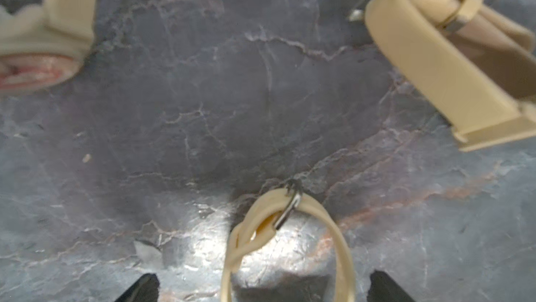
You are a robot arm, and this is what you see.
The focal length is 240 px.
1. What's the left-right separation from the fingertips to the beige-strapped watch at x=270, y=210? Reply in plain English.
Lining my fingers up with the beige-strapped watch at x=270, y=210 takes a sideways move of 0.1 inches to the right.
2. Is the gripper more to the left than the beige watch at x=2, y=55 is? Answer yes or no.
no
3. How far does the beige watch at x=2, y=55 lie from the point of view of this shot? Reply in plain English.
Measured from the camera, the beige watch at x=2, y=55 is 2.1 inches away.
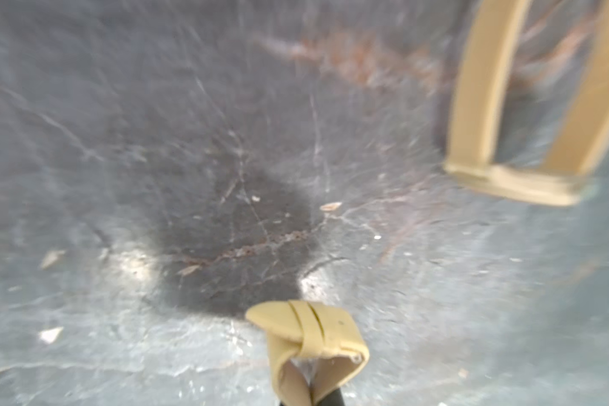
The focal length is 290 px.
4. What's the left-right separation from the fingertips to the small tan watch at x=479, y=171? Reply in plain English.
Lining my fingers up with the small tan watch at x=479, y=171 takes a sideways move of 2.3 inches to the right.
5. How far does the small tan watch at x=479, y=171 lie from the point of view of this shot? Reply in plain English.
Measured from the camera, the small tan watch at x=479, y=171 is 3.9 inches away.
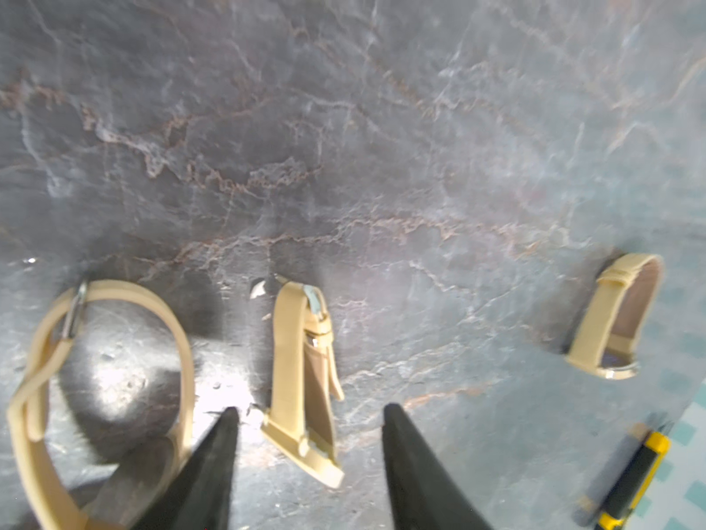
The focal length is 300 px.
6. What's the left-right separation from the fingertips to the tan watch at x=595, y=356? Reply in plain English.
Lining my fingers up with the tan watch at x=595, y=356 takes a sideways move of 7.5 inches to the right.
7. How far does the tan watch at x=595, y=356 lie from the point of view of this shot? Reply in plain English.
Measured from the camera, the tan watch at x=595, y=356 is 7.7 inches away.
